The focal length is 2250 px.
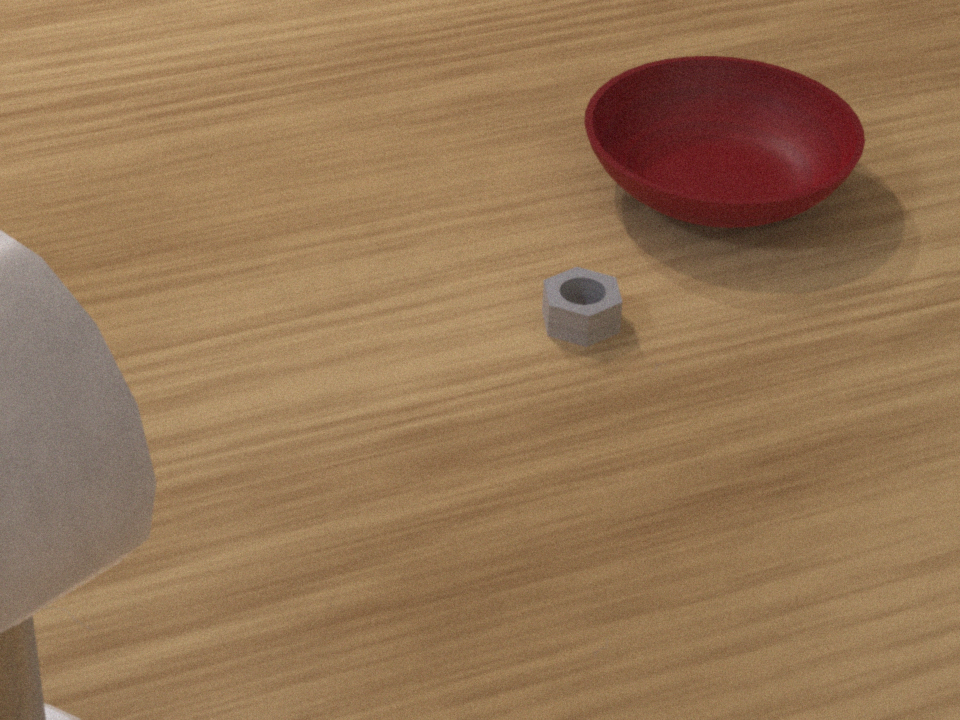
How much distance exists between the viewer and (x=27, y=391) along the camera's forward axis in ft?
1.523

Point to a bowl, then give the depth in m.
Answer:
(723, 139), 0.884 m

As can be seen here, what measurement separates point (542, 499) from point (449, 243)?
0.477ft

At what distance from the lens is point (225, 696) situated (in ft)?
2.117

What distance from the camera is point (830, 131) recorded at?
86.5 cm

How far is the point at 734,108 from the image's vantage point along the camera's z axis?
88.8cm

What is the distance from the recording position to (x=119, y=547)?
0.494 metres

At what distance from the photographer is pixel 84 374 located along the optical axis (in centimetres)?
47.2

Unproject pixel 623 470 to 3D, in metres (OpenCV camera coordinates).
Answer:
(0.047, 0.036, 0.730)

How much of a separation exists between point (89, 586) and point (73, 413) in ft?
0.723

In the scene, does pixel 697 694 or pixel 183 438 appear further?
pixel 183 438

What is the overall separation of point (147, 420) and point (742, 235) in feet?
0.782

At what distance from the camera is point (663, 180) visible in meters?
0.860

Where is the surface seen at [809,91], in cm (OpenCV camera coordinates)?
(12.8, -10.4, 87.6)

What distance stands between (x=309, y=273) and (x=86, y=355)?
13.41 inches

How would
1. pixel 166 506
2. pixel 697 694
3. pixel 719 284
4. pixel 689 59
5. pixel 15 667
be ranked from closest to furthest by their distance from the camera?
pixel 15 667 < pixel 697 694 < pixel 166 506 < pixel 719 284 < pixel 689 59

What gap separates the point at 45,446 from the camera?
465mm
